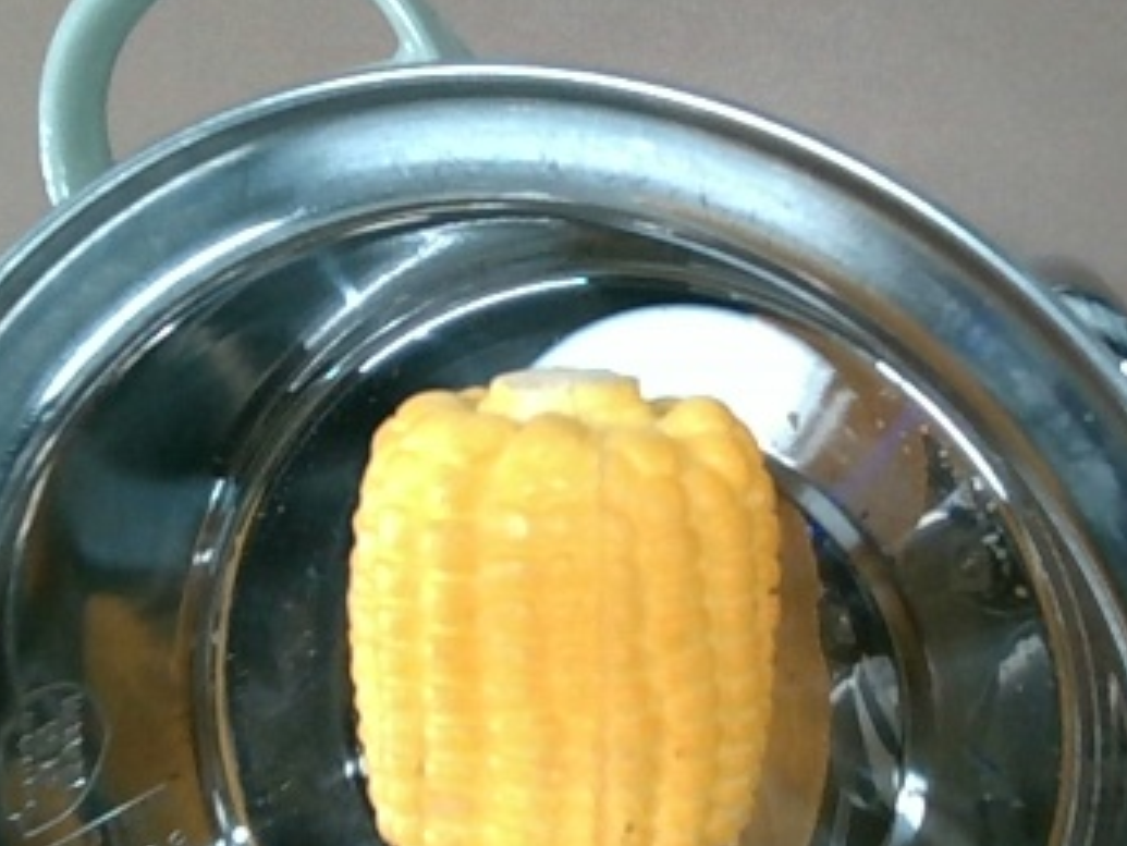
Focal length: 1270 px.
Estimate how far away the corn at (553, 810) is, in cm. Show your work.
Actual size ≈ 4.4 cm
Edges: (377, 810), (749, 810)
Size in the image = 749 - 377 = 372 px
Distance = focal length * actual size / size in the image = 1270 * 4.4 / 372 = 15.0 cm
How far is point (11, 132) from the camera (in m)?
0.348
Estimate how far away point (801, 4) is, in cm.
29.3
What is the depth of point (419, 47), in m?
0.190
